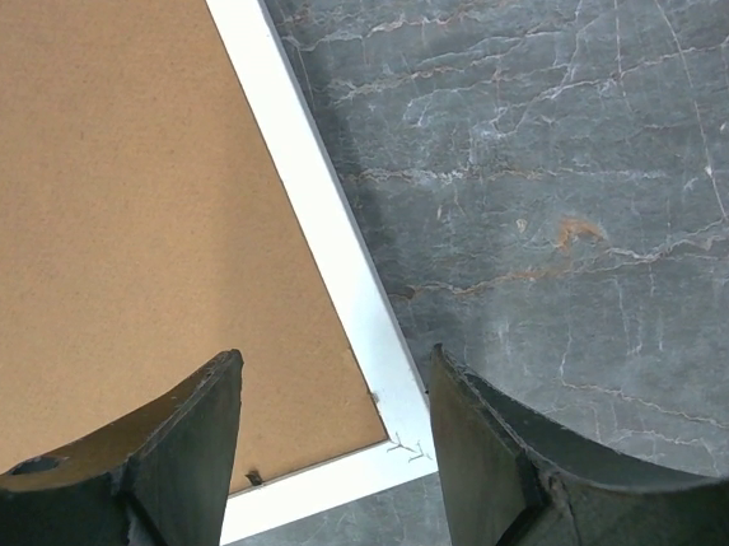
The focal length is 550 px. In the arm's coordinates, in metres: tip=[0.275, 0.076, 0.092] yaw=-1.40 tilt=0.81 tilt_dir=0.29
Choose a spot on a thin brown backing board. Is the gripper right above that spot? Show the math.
Thin brown backing board: pixel (55, 246)
Where the gripper would land: (356, 327)
Error right in the picture: about -0.131 m
Error up in the picture: about 0.033 m
Picture right, in the arm's axes = (cos(yaw), sin(yaw)) = (cos(-1.40), sin(-1.40)) = (0.170, -0.985)
Picture up, in the arm's axes = (-sin(yaw), cos(yaw)) = (0.985, 0.170)
Move = error right * picture right + error up * picture up = -0.131 * (0.170, -0.985) + 0.033 * (0.985, 0.170) = (0.010, 0.135) m
New position = tip + move = (0.275, 0.076) + (0.010, 0.135) = (0.285, 0.211) m
Length of the move = sqrt(0.010^2 + 0.135^2) = 0.135 m
Lined up (within 0.02 m)? 0.135 >= 0.02, so no
